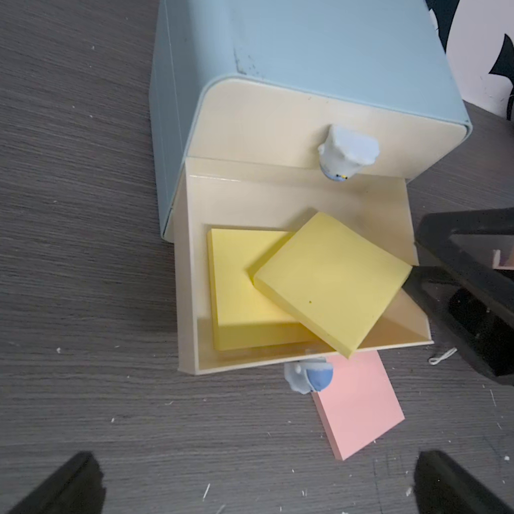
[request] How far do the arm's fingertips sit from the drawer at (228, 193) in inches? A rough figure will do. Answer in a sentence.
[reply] The gap between the jaw tips and the drawer is about 7 in.
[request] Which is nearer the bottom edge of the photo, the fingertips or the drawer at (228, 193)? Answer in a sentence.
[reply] The fingertips are nearer the bottom of the photo than the drawer at (228, 193).
